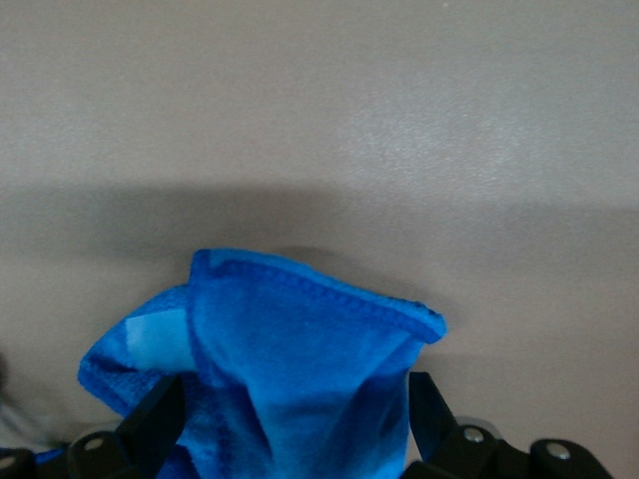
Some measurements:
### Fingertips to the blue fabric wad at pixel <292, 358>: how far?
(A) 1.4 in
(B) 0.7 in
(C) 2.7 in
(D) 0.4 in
A

